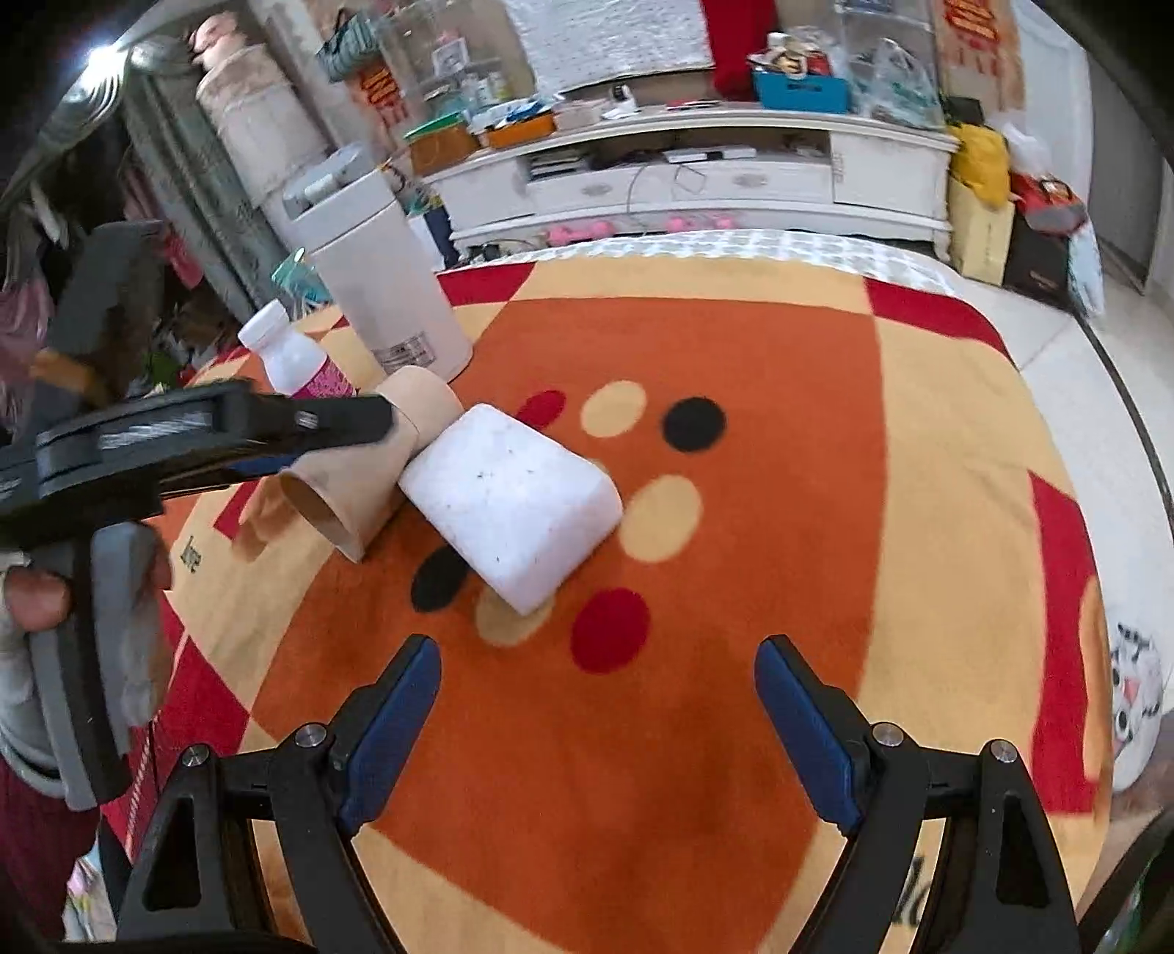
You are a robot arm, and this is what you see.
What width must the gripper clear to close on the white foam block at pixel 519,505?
5.6 cm

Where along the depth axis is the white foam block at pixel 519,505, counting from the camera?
16.2 cm

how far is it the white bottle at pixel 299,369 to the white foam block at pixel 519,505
23.5 cm

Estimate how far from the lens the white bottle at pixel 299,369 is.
26.4 cm

